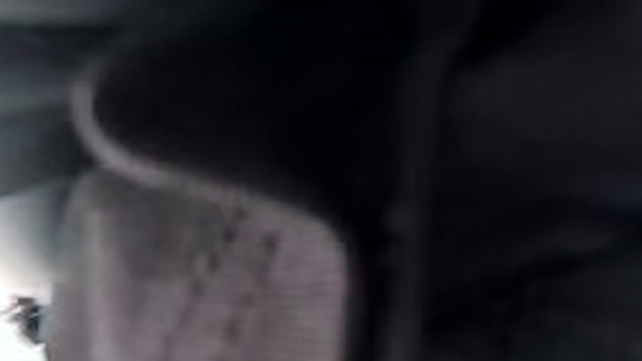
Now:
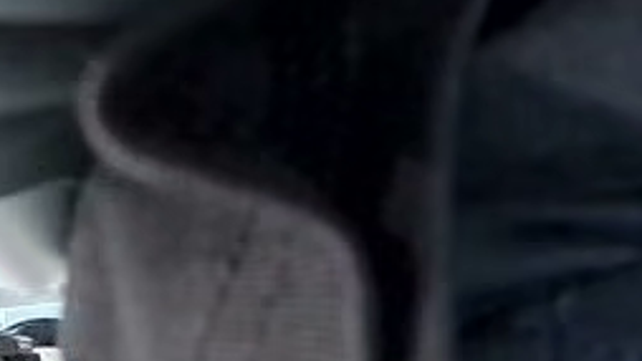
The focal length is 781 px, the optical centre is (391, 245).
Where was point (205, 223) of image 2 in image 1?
on the gripper
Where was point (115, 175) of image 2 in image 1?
on the gripper
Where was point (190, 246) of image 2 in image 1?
on the gripper
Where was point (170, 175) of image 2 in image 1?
on the gripper
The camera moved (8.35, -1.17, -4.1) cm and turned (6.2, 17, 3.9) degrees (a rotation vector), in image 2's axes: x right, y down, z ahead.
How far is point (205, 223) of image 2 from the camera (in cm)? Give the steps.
In image 1: it moves with the camera, so can't triangulate
Depth by eye ~ 6.6 cm
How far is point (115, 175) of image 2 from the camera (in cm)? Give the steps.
In image 1: it moves with the camera, so can't triangulate
Depth by eye ~ 7.8 cm
